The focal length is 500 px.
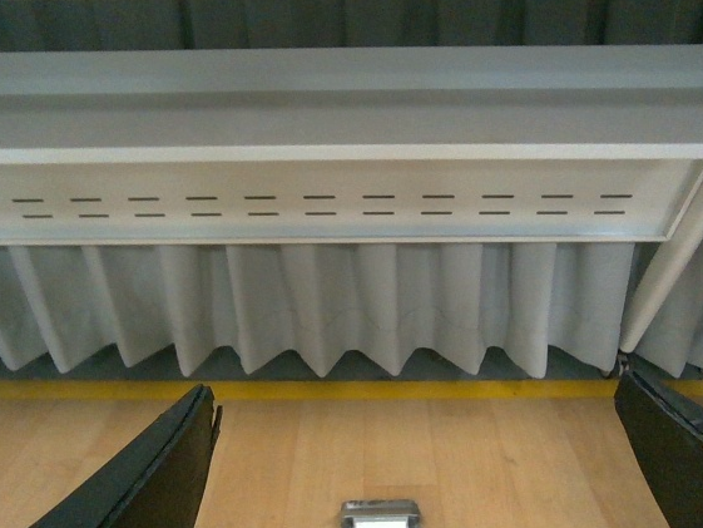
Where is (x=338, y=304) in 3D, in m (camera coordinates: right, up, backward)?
(-0.024, -0.076, -0.945)

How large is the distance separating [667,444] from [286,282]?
86.3cm

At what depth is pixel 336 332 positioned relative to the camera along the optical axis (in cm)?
94.1

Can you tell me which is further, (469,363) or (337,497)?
(469,363)

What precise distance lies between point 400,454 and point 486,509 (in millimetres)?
159

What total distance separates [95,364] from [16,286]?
21.6cm

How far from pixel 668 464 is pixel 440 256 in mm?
815

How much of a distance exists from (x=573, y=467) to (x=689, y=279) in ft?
1.397

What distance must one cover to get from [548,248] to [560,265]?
6.5 cm

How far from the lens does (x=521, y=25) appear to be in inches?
30.39

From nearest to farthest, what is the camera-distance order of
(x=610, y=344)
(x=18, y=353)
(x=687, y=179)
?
(x=687, y=179) → (x=610, y=344) → (x=18, y=353)

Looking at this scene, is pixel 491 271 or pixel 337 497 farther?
pixel 491 271

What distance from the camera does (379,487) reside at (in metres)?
0.766

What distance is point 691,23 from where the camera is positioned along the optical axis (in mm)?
743

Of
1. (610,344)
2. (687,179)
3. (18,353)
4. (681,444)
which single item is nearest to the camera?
(681,444)

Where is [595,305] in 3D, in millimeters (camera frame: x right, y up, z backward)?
(454, -77, -917)

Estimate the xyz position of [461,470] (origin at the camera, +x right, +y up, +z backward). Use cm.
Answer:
(17.7, -33.2, -79.0)

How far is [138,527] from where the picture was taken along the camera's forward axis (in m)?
0.070

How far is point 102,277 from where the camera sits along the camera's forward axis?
0.914m

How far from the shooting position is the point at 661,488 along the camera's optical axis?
8.6 cm

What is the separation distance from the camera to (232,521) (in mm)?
729

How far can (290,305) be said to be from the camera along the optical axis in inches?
38.12

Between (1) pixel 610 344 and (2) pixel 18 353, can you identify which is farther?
(2) pixel 18 353
